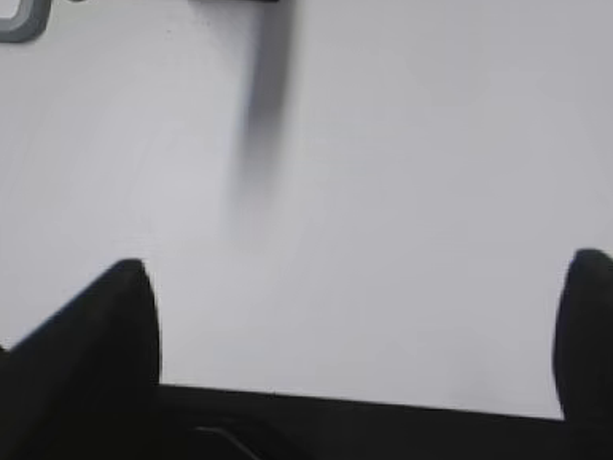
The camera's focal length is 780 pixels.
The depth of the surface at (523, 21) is 36.6 centimetres.
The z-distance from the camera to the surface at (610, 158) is 35.0 centimetres.
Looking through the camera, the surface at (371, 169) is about 36.0 centimetres away.
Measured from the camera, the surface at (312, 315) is 35.1 centimetres away.
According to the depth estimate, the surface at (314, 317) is 35.1 centimetres from the camera.
